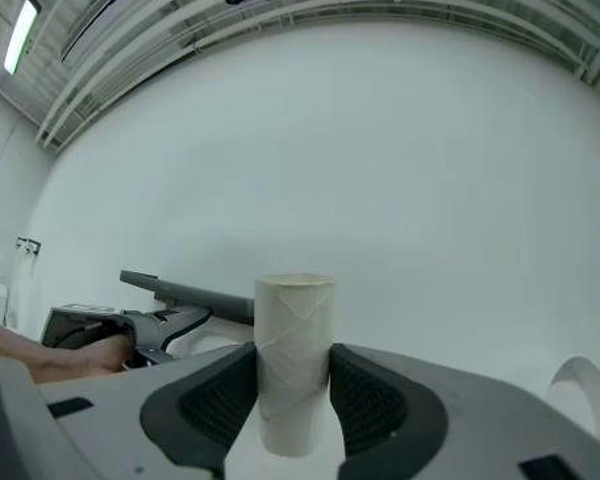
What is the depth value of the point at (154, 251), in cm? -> About 41.7 cm.
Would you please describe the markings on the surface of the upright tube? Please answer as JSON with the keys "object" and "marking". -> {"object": "upright tube", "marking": "diagonal seam lines and torn-looking paper patches"}
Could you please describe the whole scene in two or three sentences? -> A gripper with dark, textured finger pads holds a pale cardboard tube upright in the middle of the view. Behind it is a large, plain white wall, with pipes or beams and a bright light along the ceiling. On the left, a person's hand is at a grey and black device.
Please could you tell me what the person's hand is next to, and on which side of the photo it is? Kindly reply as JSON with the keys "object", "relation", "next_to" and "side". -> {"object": "person's hand", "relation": "next to", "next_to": "grey and black device", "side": "left"}
